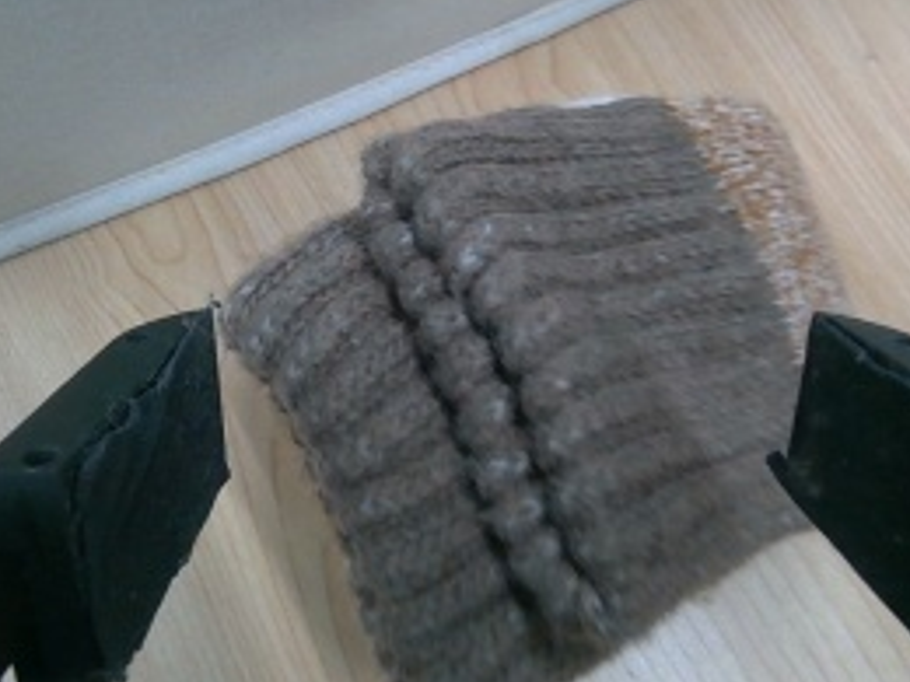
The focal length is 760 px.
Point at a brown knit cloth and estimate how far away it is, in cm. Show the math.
Position in the image: (519, 337)
Endpoints: (453, 124), (675, 603)
Size in the image = √((675 − 453)² + (603 − 124)²) = 528 px
True size ≈ 7.9 cm
Distance from the camera = focal length × true size ÷ size in the image = 760 × 7.9 ÷ 528 = 11.4 cm
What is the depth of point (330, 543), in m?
0.181
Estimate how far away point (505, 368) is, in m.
0.111
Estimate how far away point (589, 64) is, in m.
0.225
